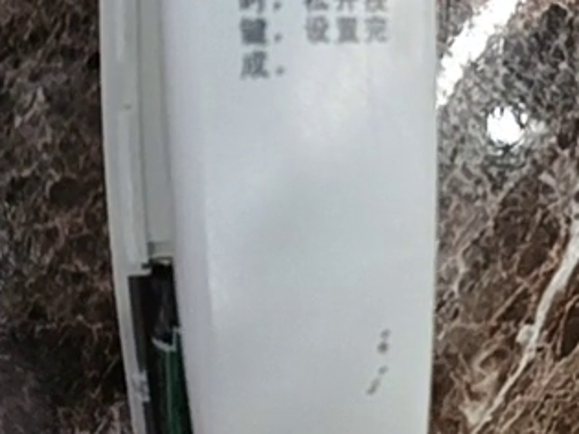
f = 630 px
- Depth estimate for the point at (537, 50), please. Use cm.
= 11.6
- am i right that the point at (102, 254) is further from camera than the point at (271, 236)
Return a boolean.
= true
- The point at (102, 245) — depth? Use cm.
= 10.7
